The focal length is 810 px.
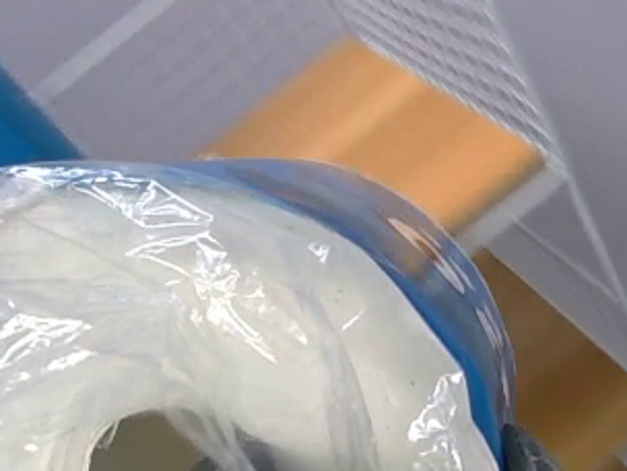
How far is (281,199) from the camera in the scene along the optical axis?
0.414 feet

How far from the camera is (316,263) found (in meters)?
0.123

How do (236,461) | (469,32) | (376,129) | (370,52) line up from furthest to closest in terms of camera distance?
(370,52), (376,129), (469,32), (236,461)

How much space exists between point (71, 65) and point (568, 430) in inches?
11.92

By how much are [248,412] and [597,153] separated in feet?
1.601

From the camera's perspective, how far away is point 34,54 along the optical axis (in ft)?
1.864

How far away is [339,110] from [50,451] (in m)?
0.282

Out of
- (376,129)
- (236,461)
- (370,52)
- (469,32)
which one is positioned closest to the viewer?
(236,461)

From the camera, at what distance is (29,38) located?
0.560 metres

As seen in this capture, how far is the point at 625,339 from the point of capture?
389 mm

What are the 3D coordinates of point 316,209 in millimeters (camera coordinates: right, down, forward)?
(1, -4, 129)

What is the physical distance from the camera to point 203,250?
12.6 cm

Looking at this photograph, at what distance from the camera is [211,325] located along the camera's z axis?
12.6 cm

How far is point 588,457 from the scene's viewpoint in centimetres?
37.2

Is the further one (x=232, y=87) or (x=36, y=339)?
(x=232, y=87)

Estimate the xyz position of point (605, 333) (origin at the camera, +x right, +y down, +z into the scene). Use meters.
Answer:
(0.153, 0.050, 0.407)

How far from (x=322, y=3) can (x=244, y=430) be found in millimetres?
354

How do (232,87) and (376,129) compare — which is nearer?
(376,129)

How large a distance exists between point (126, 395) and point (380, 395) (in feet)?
0.135

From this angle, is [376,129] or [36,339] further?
[376,129]

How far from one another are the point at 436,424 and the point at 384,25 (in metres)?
0.287

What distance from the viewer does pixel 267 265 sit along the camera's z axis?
0.124m

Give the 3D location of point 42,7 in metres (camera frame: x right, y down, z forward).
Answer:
(-0.164, -0.138, 0.545)
